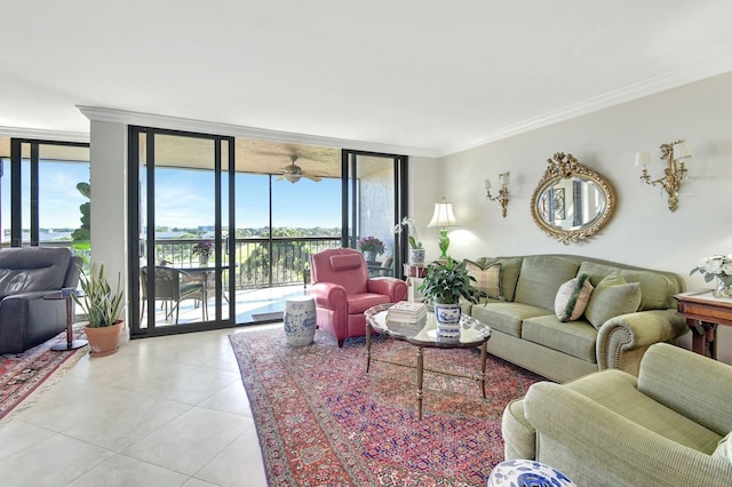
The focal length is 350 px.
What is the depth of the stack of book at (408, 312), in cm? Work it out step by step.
Edges: (387, 311), (425, 314)
True size ≈ 29.9 cm
Size in pixels = √((425 - 387)² + (314 - 311)²) = 38 px
Depth = focal length · true size / size in pixels = 350 · 29.9 / 38 = 275.4 cm
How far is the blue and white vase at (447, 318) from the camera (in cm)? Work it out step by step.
Edges: (447, 303), (447, 338)
True size ≈ 24.5 cm
Size in pixels = 338 - 303 = 35 px
Depth = focal length · true size / size in pixels = 350 · 24.5 / 35 = 245.0 cm
